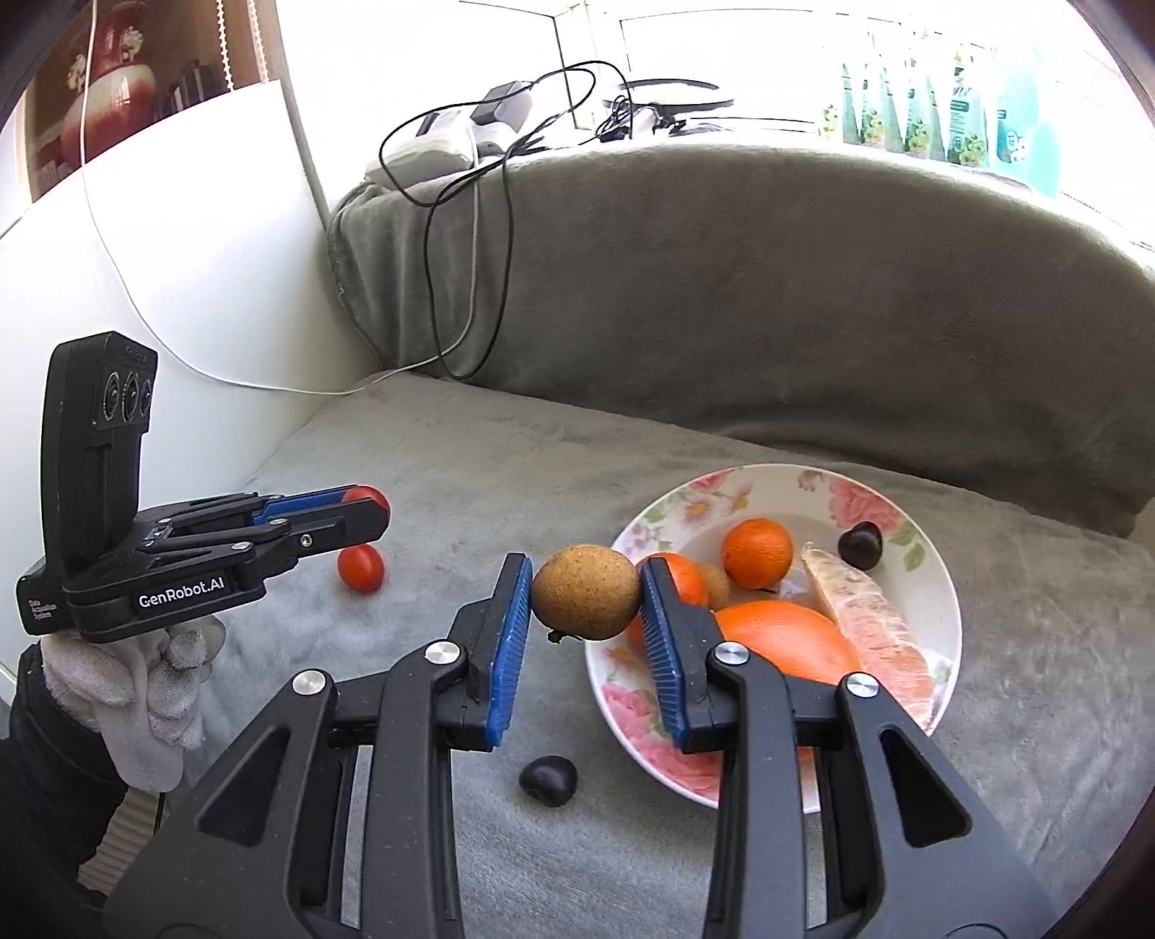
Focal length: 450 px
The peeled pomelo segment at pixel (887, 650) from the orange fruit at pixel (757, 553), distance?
Around 7.8cm
